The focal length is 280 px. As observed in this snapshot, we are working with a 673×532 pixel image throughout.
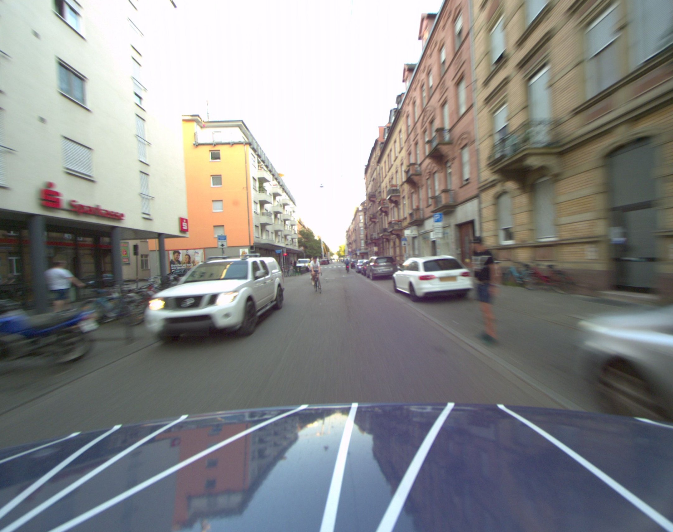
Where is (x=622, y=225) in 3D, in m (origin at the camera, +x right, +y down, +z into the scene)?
(7.07, -0.99, 6.51)

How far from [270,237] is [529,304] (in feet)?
116

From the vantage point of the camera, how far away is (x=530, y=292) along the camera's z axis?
9.21 m

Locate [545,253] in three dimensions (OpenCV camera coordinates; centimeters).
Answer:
(698, -42, 899)

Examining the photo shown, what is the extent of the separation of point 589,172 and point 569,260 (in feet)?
8.18

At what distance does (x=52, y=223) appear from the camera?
10.8m

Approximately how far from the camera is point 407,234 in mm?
23235

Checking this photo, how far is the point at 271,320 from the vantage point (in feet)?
27.6

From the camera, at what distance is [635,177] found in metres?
6.27

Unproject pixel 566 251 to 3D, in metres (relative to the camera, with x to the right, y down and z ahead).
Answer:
(6.98, -0.42, 8.10)

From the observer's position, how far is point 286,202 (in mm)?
50546

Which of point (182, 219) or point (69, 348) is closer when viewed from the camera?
point (69, 348)

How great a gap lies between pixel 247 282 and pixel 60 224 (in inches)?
367

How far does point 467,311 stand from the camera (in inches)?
297

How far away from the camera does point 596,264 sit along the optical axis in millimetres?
7141

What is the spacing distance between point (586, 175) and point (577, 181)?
31 centimetres

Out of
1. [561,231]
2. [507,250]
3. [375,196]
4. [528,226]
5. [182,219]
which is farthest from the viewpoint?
[375,196]

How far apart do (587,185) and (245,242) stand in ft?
97.1

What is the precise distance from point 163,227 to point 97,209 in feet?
14.0

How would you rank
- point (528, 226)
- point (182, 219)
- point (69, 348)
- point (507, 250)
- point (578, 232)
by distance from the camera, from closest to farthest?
point (69, 348), point (578, 232), point (528, 226), point (507, 250), point (182, 219)

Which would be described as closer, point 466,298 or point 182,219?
point 466,298

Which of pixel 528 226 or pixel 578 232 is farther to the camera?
pixel 528 226

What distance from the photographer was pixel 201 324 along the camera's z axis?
18.2 ft
